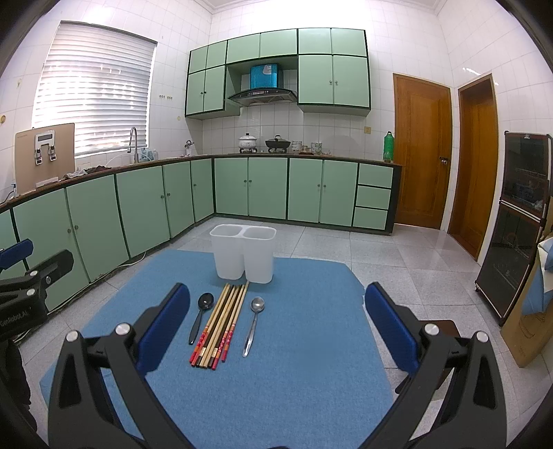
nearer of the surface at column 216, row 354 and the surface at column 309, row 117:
The surface at column 216, row 354.
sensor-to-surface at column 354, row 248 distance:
1.9 m.
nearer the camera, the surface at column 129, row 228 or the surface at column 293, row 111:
The surface at column 129, row 228.
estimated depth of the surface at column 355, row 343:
0.3 m.
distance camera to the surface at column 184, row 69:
2.1 m.
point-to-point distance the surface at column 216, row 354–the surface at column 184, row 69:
3.2 m.
